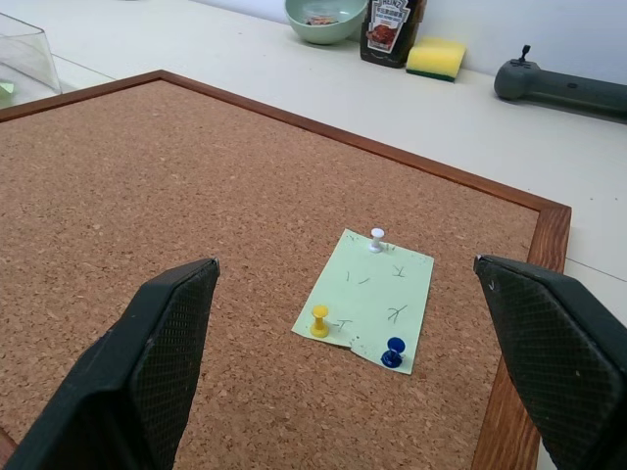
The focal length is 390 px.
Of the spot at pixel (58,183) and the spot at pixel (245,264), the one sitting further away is the spot at pixel (58,183).
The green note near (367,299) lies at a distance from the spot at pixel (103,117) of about 0.263 metres.
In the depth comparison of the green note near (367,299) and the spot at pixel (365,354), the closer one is the spot at pixel (365,354).
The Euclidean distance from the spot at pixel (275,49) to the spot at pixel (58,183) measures 0.418 metres.
